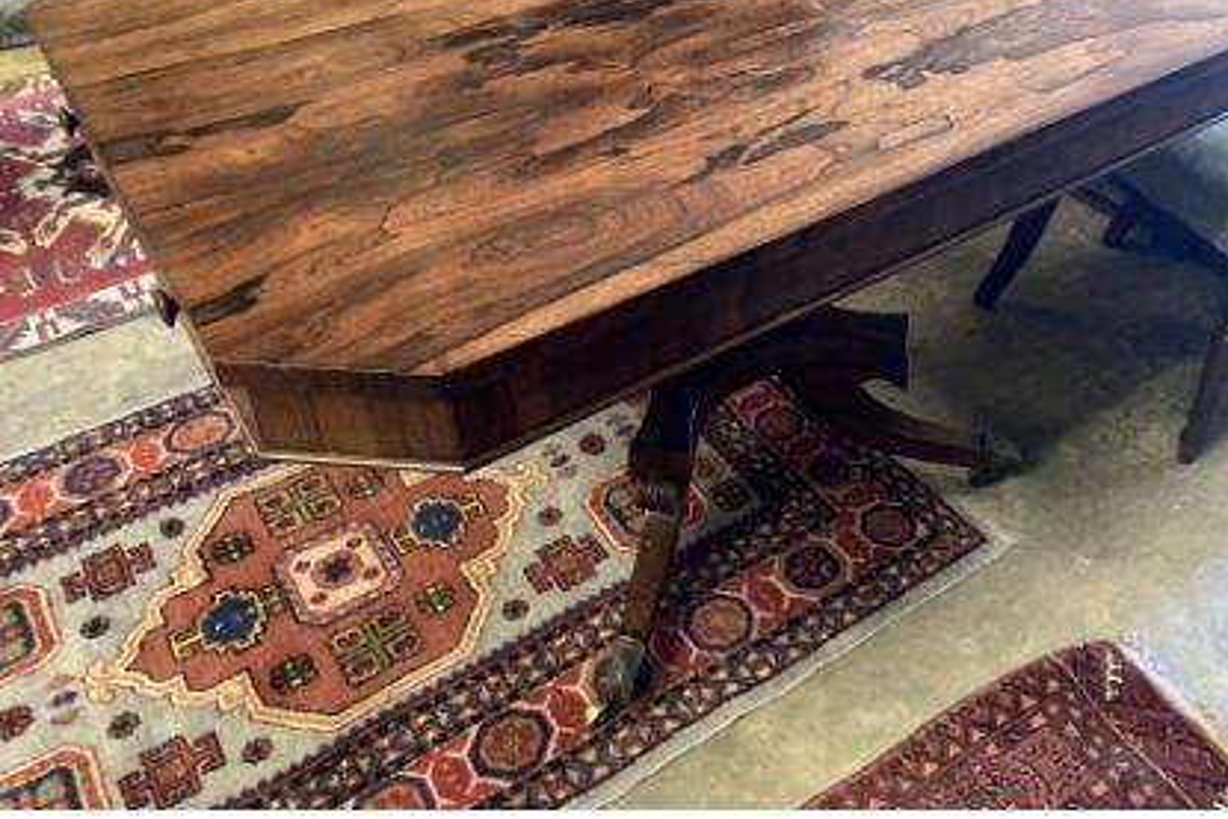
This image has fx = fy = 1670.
What is the depth value of the mahogany furniture at (628, 134)?
1.93 metres
